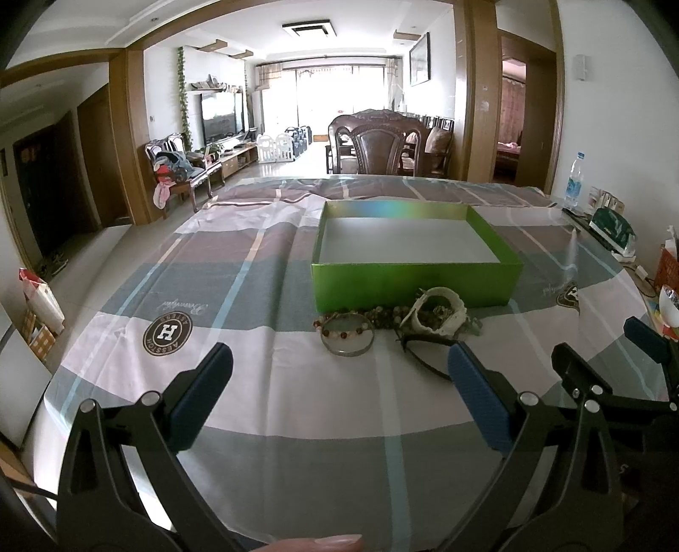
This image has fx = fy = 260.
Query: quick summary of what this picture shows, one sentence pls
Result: A gripper's view of an open box with several bracelet-like loops in front of it, inside a home with a living area in the background.
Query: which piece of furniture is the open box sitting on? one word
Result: Table
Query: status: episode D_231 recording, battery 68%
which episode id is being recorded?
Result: The episode being recorded is D_231.
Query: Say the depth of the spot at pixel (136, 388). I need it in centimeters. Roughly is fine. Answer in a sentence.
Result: The estimated depth of the spot at pixel (136, 388) from the camera is 21 centimeters.
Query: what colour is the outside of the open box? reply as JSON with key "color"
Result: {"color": "green"}
